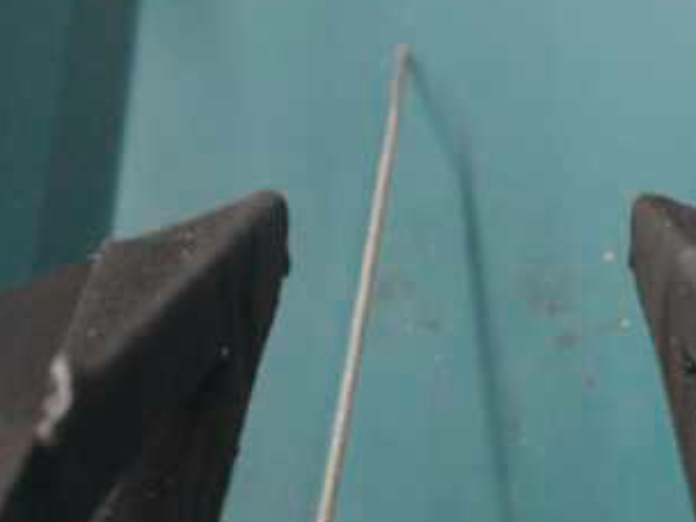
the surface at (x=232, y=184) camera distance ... 29 centimeters.
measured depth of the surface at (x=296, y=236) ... 29 centimeters.
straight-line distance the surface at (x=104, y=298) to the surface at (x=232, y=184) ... 19 centimeters.
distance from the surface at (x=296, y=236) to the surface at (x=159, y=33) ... 5 centimeters.
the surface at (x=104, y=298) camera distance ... 11 centimeters.
